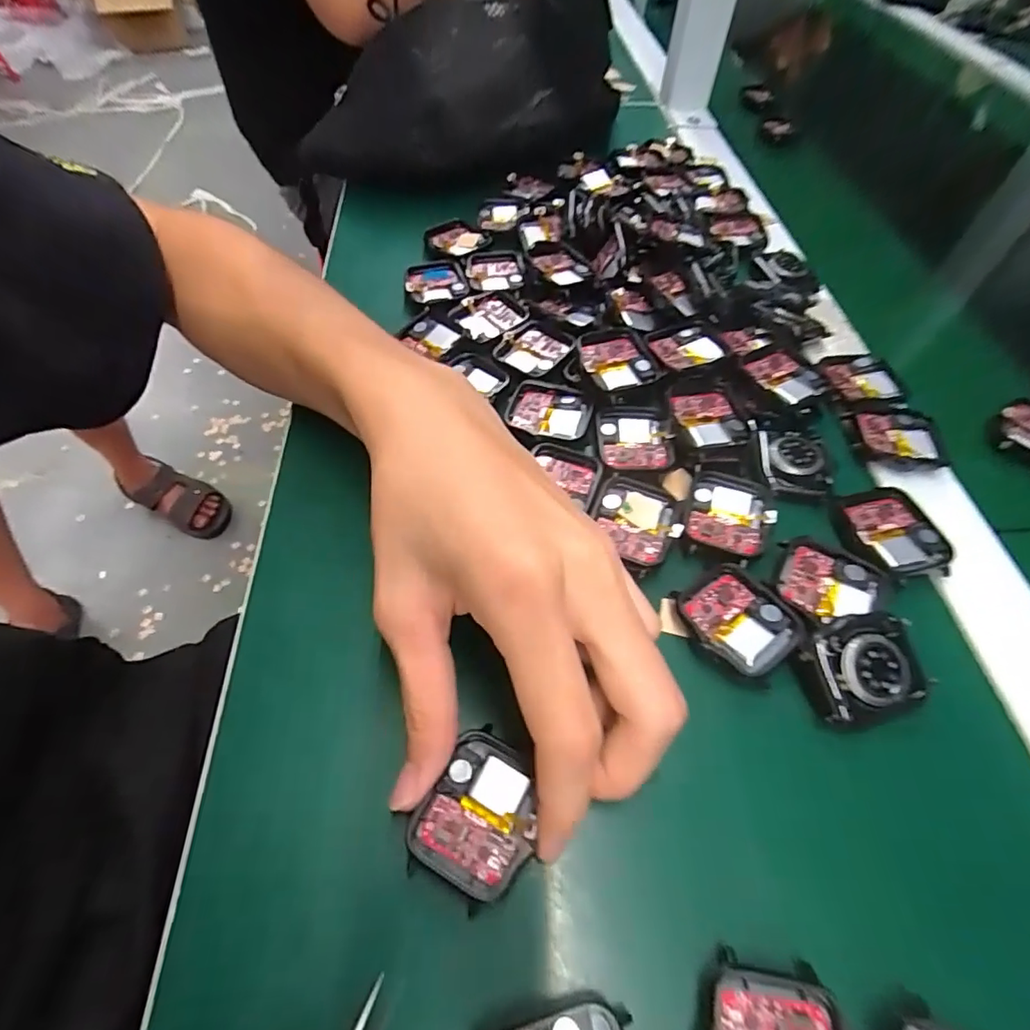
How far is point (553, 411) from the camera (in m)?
0.276
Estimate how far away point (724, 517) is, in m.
0.238
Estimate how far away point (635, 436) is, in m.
0.264
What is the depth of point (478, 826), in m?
0.171
